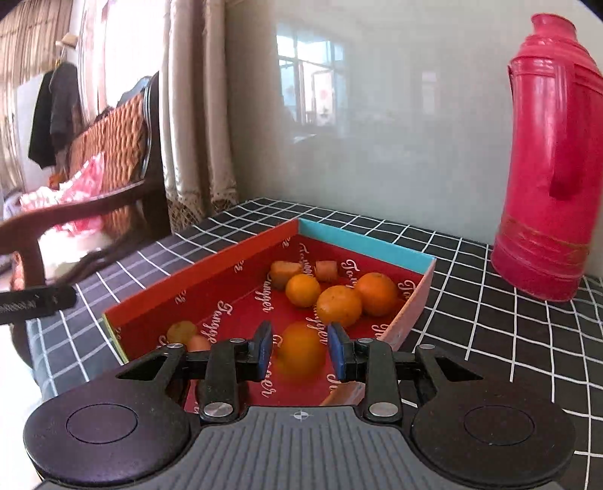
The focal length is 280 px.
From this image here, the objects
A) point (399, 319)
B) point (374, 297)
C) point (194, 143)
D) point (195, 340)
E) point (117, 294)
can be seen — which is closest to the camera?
point (399, 319)

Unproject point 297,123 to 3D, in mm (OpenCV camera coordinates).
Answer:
(-5, -281, 529)

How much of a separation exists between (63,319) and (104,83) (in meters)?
1.794

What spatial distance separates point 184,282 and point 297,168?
41.7 centimetres

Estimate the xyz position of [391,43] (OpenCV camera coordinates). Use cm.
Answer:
(15.4, -36.8, 35.1)

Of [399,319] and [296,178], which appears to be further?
[296,178]

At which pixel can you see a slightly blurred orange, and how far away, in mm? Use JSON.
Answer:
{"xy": [302, 354], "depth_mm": 196}

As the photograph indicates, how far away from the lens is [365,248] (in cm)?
27.4

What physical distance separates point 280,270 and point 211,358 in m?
0.204

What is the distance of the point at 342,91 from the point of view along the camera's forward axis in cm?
44.5

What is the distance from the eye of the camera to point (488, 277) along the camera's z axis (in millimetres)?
293

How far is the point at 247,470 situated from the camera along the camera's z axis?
0.039 m

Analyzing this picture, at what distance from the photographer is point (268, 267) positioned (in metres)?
0.302

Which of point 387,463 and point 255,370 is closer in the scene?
point 387,463

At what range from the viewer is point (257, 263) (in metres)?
0.290

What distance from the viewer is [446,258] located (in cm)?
34.2

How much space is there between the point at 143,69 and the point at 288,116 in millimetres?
1003

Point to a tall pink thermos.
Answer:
[547,170]

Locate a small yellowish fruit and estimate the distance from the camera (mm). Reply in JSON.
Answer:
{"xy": [181, 332], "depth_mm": 207}

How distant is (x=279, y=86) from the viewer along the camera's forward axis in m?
0.513

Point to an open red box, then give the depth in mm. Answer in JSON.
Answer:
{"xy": [362, 245], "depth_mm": 276}
